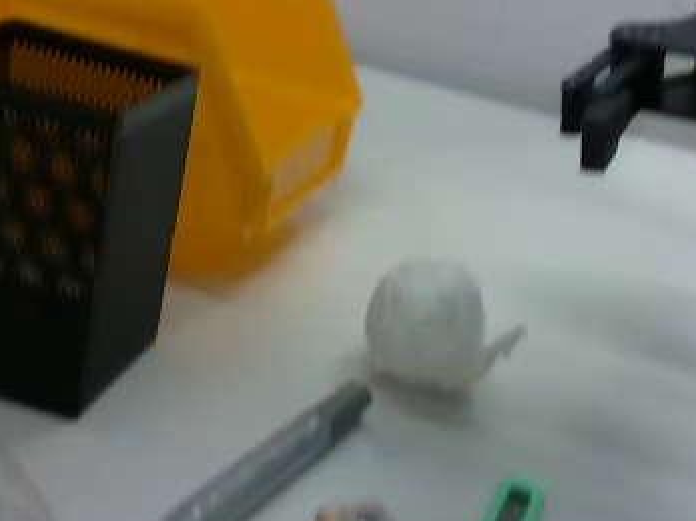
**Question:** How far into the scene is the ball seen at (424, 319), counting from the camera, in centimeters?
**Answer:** About 44.6cm from the camera.

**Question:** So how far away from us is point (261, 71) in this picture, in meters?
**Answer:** About 0.603m.

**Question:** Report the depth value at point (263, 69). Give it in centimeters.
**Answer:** Maybe 60.2cm.

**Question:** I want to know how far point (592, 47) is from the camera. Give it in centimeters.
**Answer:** The depth is 90.8cm.

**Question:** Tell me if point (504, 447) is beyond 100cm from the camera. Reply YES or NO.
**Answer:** NO.

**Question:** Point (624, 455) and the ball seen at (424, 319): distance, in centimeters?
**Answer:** approx 9.0cm

